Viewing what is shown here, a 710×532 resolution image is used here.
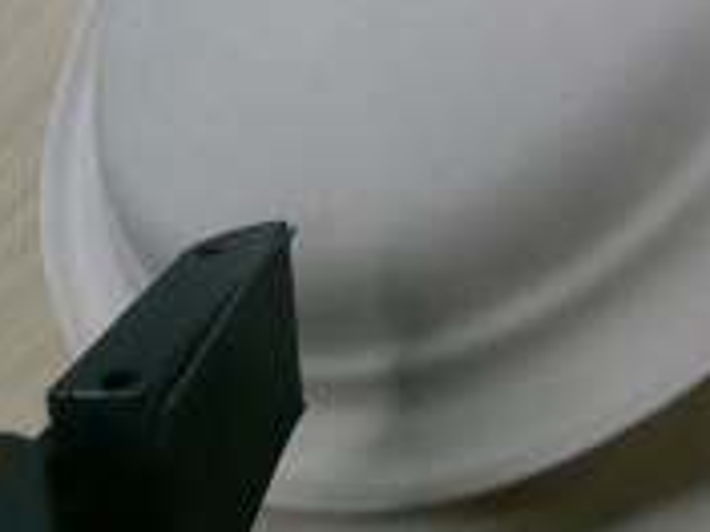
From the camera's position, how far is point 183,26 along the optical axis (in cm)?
15.0

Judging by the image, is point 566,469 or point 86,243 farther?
point 86,243

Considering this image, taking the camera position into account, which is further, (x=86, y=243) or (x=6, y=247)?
(x=6, y=247)

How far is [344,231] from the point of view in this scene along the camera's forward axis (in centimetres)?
11.5

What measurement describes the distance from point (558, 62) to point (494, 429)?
0.046 m

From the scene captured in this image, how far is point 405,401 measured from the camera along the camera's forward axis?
117 millimetres

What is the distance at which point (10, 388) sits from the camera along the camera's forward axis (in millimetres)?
173

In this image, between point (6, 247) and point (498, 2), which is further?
point (6, 247)

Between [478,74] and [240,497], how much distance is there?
0.194 feet

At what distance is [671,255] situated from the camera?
9.8 cm

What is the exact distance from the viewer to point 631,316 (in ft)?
0.328

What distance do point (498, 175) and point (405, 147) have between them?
0.049 feet

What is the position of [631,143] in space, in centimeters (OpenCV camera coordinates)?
(3.2, -1.4, 9.9)

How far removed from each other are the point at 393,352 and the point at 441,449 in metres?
0.014

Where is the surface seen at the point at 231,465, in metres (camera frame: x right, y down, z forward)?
(-0.011, 0.018, 0.083)

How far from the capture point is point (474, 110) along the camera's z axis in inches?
4.31

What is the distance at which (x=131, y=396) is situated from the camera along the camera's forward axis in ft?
0.228
